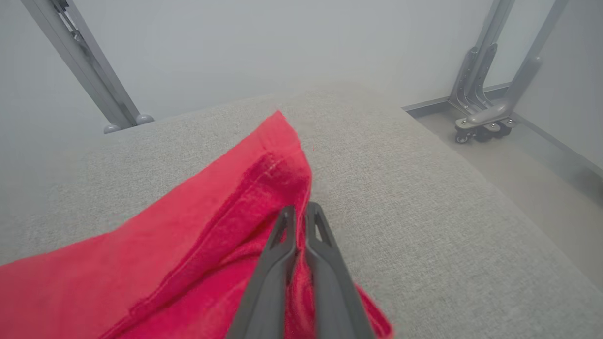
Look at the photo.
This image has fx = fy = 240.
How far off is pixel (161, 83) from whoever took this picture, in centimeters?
Pixel (161, 83) appears at a camera distance of 54.8 centimeters.

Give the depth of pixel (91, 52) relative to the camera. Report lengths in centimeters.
Pixel (91, 52) sits 47.1 centimeters from the camera.

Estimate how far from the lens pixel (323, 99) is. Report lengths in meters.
Measured from the camera, pixel (323, 99) is 0.328 meters away.

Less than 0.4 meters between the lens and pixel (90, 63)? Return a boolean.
false

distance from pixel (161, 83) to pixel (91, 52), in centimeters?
A string stretched from pixel (161, 83) to pixel (91, 52) would measure 13.1 centimeters.

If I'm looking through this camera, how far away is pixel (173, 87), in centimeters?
The camera sees pixel (173, 87) at a depth of 56.1 centimeters.

